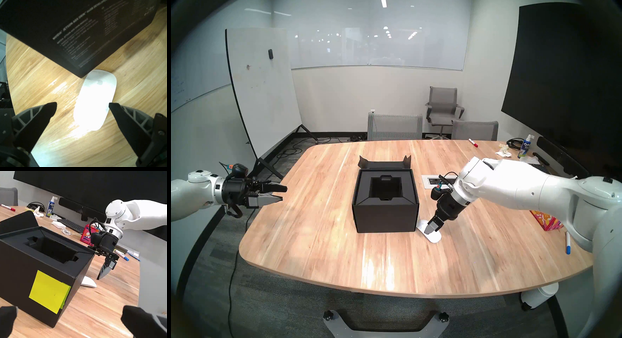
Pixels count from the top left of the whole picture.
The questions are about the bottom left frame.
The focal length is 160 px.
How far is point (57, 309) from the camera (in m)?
0.355
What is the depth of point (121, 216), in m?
0.571
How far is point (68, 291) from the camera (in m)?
0.335
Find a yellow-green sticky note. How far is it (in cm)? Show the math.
Pixel: (50, 294)
Edges: (32, 284), (64, 300)
Size in the image = √((64 - 32)² + (300 - 284)²) = 36 px
True size ≈ 8.1 cm
Depth = focal length · true size / size in the image = 160 · 8.1 / 36 = 36.0 cm
